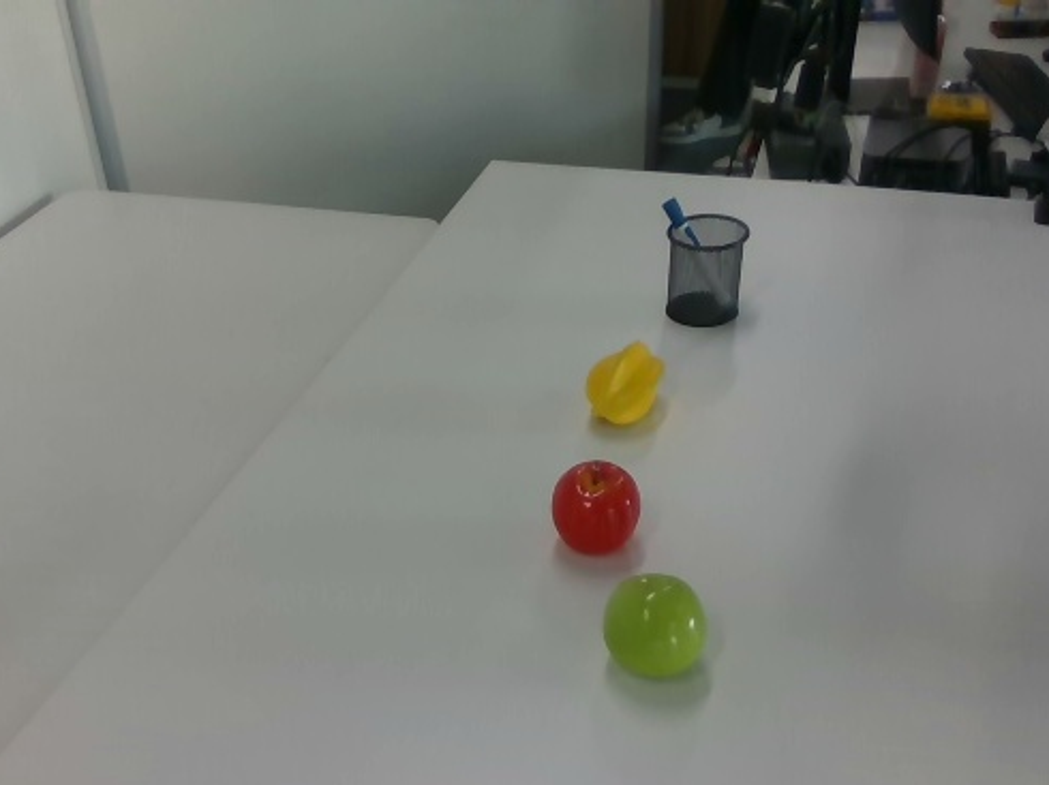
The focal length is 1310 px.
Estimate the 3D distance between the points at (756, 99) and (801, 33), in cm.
6.1
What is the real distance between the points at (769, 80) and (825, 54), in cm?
11.1
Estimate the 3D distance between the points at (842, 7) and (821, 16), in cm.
7.1
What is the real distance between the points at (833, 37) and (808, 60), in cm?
3.7
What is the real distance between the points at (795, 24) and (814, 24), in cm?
1.9
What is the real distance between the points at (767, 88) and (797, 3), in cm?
6.8
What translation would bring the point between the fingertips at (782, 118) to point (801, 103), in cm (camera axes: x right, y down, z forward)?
2.5, -2.2, 2.9
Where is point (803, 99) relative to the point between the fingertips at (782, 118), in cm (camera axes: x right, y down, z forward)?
2.6, -2.5, 2.6
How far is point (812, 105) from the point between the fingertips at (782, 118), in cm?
4.5
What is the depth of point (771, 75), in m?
1.046
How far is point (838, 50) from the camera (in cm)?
114.0
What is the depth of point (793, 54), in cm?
106.1
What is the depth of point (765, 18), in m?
1.035
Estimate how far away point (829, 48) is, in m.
1.112
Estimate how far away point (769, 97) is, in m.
1.072
